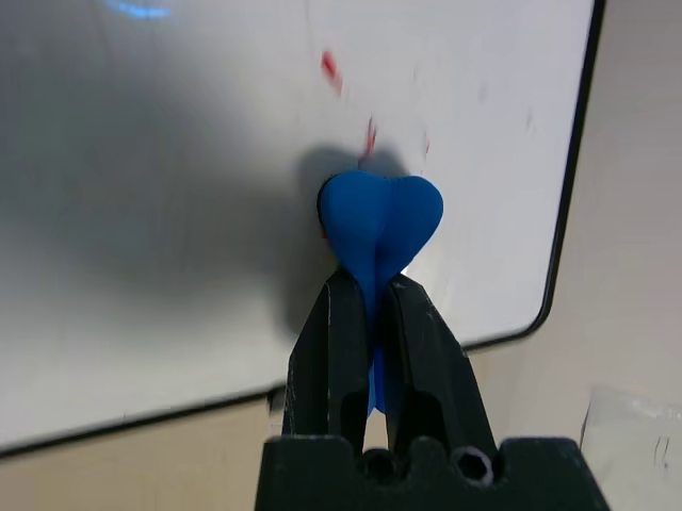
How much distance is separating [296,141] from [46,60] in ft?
0.19

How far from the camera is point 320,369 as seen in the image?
0.09 meters

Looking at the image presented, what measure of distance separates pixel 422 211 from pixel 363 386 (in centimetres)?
5.7

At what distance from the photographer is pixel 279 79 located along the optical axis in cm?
10.7

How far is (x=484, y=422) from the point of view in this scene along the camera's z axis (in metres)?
0.07

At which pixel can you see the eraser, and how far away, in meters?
(382, 217), 0.118 meters

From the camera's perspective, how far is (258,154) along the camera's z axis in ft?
0.37

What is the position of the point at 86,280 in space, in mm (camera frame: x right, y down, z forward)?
(-65, 7, 109)

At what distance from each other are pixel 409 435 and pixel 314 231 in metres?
0.07

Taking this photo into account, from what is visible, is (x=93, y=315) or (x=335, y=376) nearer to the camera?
(x=335, y=376)

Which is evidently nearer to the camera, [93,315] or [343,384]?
[343,384]

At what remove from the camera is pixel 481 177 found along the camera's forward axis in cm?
14.0

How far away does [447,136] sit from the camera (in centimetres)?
13.0

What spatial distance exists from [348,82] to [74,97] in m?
0.07

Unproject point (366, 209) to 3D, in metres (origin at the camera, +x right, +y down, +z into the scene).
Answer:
(0.009, -0.013, 0.117)

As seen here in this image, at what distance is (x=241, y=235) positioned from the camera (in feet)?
0.40

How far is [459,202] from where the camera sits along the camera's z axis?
142 millimetres

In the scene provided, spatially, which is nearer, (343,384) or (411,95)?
(343,384)
